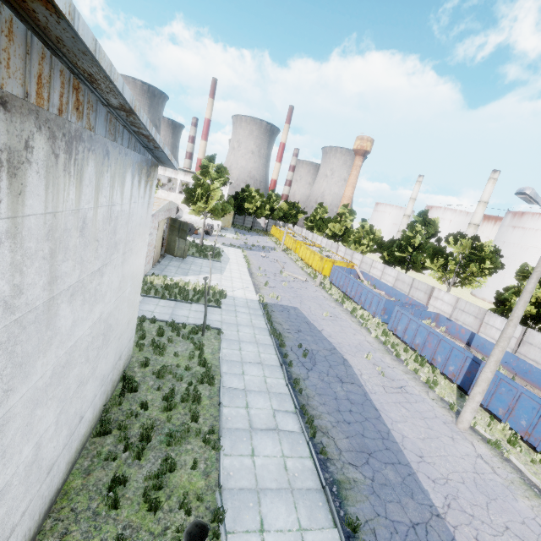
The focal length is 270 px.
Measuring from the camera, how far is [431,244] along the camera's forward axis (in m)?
32.6

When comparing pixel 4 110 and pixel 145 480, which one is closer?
pixel 4 110

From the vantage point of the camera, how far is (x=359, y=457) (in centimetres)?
938

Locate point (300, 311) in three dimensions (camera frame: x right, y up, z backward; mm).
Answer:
(2432, -3323, -21922)

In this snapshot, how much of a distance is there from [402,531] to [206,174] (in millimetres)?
32928

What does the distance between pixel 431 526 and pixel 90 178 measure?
40.2ft

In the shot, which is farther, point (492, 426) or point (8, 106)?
point (492, 426)

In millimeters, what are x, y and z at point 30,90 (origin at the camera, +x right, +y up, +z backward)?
(-2726, 2046, -3066)

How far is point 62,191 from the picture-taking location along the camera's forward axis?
4.07m

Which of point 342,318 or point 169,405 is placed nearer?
point 169,405

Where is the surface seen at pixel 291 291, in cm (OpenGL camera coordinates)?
(205, -205, -2678)

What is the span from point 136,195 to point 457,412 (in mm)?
17179

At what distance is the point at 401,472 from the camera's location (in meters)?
9.27

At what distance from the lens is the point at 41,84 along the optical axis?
3.23 metres

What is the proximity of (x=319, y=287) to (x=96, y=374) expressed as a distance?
25606 millimetres

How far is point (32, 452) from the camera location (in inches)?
185

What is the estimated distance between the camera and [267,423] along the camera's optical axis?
32.2 ft

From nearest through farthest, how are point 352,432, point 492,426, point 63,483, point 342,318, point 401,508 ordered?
point 63,483 < point 401,508 < point 352,432 < point 492,426 < point 342,318

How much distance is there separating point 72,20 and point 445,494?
13.9 m

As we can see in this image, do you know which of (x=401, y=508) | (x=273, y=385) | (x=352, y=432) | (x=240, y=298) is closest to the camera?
(x=401, y=508)

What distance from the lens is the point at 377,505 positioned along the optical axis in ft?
26.1

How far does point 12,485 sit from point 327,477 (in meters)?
7.78

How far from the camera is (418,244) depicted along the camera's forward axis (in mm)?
34562
